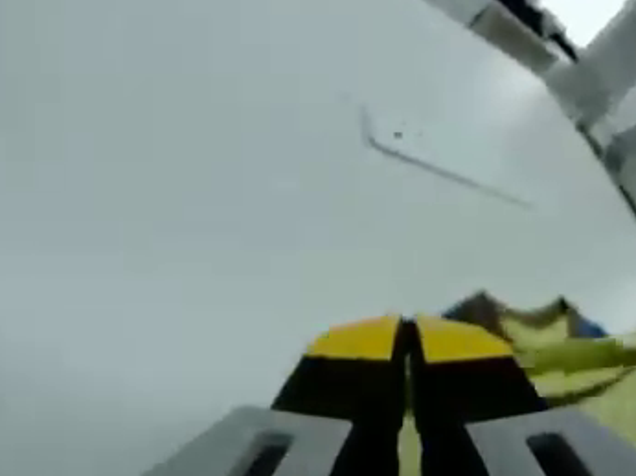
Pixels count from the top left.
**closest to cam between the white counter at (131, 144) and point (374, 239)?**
the white counter at (131, 144)

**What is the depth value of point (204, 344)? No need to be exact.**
roughly 167 millimetres

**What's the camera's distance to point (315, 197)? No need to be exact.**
roughly 252 millimetres

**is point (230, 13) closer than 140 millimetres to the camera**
no

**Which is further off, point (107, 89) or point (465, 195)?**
point (465, 195)

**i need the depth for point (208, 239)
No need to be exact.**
roughly 197 millimetres

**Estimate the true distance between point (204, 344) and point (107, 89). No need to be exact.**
roughly 161 millimetres

